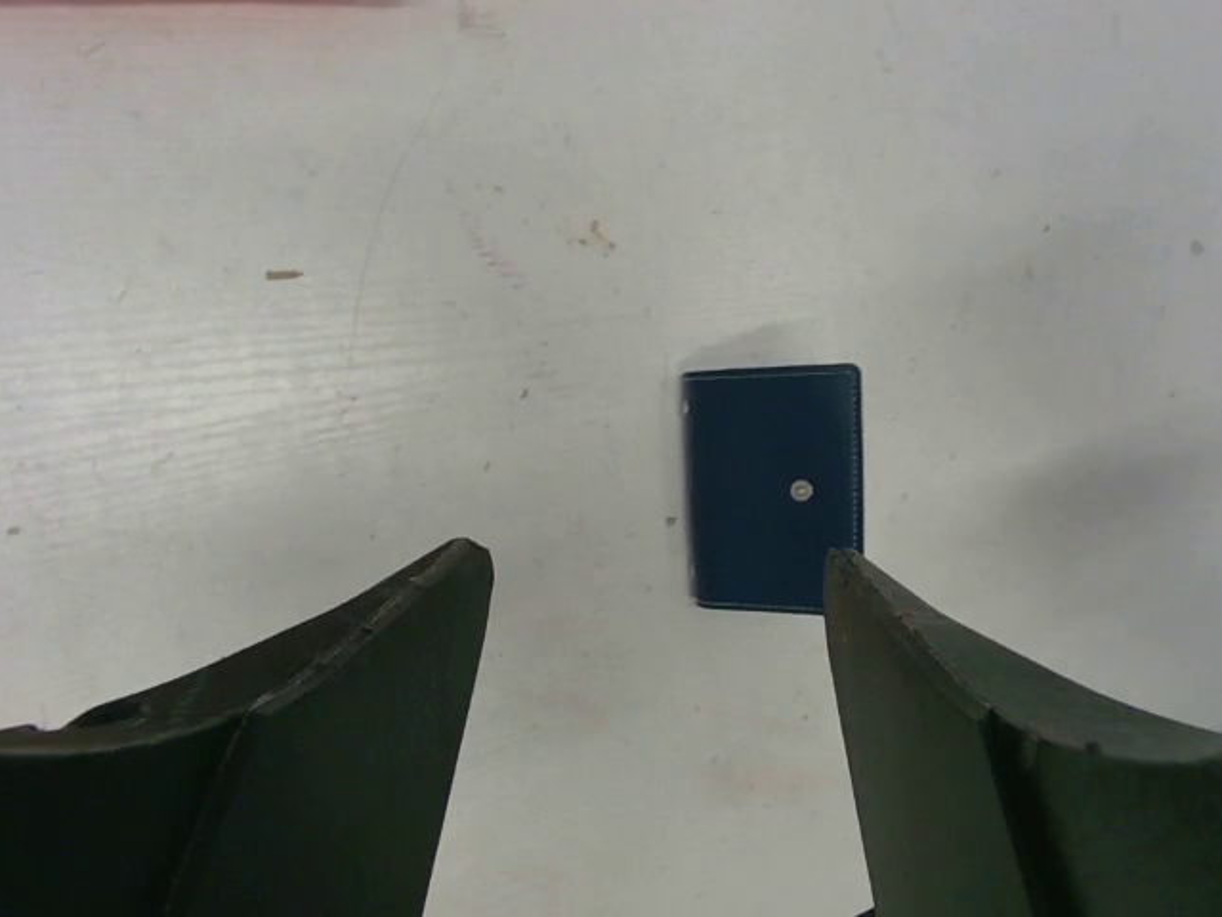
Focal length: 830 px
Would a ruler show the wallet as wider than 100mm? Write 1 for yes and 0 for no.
0
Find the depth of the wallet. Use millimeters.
~356mm.
